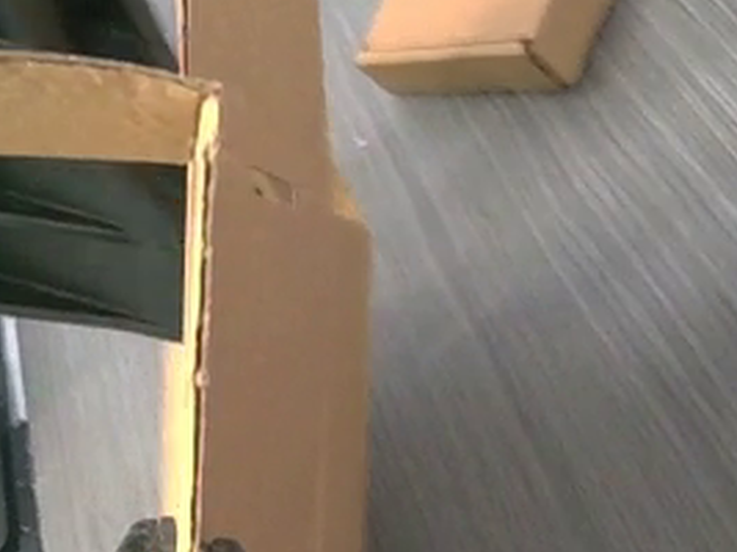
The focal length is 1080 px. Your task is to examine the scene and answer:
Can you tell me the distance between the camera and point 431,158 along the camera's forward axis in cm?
42.9

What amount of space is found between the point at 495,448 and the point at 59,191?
6.85 inches

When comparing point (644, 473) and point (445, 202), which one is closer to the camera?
point (644, 473)

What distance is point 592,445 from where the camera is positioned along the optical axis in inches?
13.16

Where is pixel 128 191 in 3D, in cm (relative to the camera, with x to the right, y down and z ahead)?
(-5.4, -1.9, 24.2)

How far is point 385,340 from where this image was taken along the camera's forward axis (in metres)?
0.402

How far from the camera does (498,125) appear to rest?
415 mm

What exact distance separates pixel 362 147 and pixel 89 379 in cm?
17.0

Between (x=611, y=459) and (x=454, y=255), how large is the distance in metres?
0.103

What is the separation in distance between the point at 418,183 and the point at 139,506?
17.4 cm

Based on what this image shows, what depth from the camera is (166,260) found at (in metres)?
0.248

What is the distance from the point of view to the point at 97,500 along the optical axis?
460 millimetres

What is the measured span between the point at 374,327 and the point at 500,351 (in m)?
0.058

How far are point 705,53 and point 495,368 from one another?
0.391 feet

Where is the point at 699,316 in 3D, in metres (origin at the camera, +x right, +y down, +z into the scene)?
(0.095, 0.013, 0.333)

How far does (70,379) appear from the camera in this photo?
20.19 inches

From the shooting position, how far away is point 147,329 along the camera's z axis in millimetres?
253

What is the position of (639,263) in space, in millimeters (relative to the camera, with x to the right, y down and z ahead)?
(82, -3, 354)

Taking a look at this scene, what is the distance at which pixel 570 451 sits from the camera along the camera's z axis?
337mm
